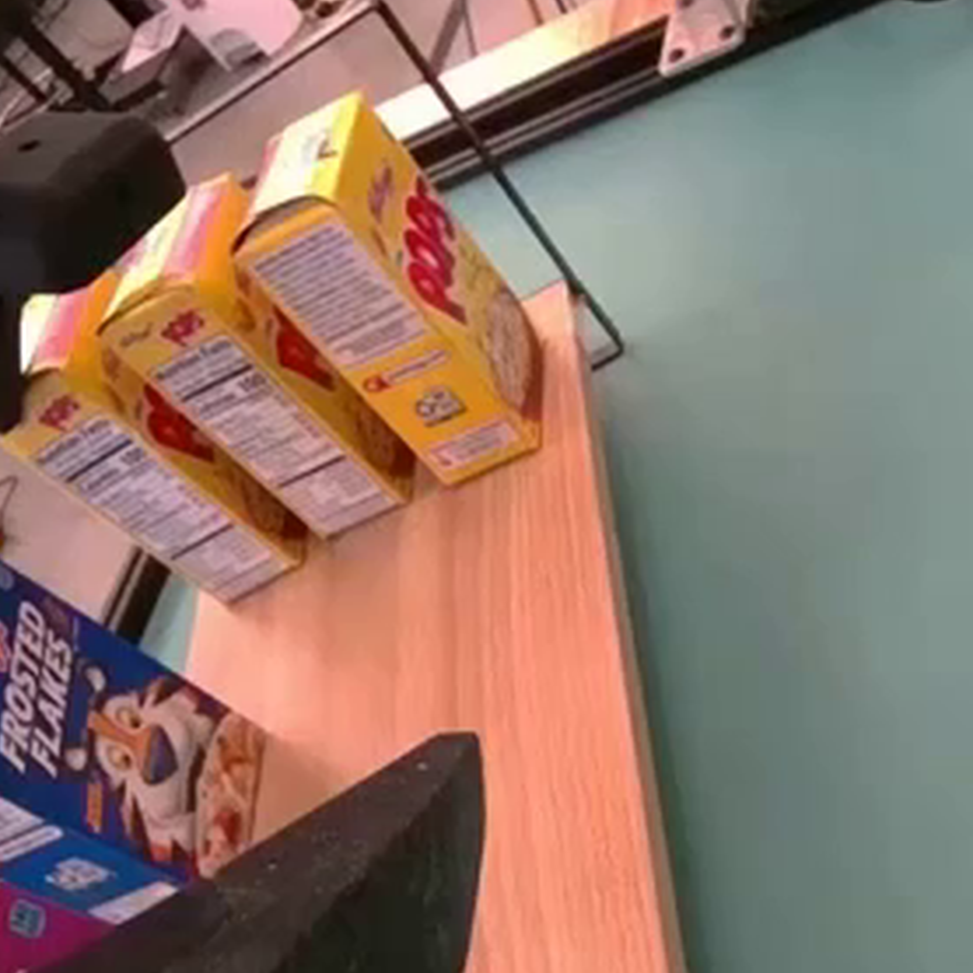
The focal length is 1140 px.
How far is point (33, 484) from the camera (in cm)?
298.7
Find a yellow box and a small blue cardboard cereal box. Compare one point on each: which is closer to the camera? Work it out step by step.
Yellow box: at (355, 253), depth ≈ 35.8 cm
Small blue cardboard cereal box: at (29, 750), depth ≈ 31.8 cm
Depths: 31.8 < 35.8
Closer to the camera: small blue cardboard cereal box
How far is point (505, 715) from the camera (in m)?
0.361
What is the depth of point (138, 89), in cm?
415.1
